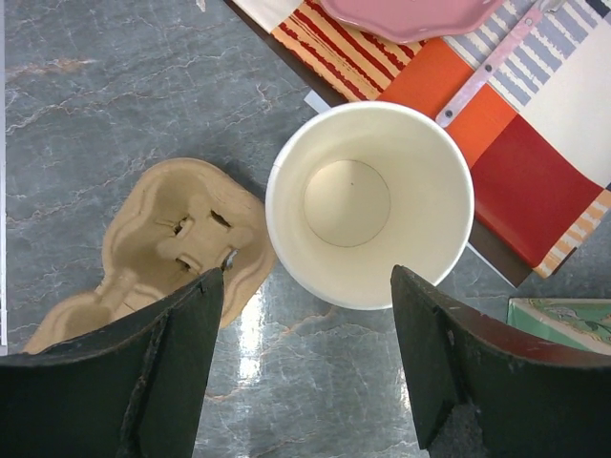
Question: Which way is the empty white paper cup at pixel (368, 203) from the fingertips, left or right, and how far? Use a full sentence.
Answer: The arm's lateral step to align the jaws with the empty white paper cup at pixel (368, 203) is 4.3 cm to the right.

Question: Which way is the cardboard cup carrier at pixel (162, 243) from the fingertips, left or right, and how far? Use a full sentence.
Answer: The arm's lateral step to align the jaws with the cardboard cup carrier at pixel (162, 243) is 11.0 cm to the left.

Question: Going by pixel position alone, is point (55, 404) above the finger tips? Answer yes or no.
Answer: No.

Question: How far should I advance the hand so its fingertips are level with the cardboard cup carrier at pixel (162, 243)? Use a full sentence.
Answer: Along the tool axis, the cardboard cup carrier at pixel (162, 243) sits beyond the tool tip by 9.1 cm.

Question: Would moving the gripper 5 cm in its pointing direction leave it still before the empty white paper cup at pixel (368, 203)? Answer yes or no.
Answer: yes

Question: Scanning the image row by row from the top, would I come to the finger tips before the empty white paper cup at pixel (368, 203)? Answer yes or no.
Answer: No.

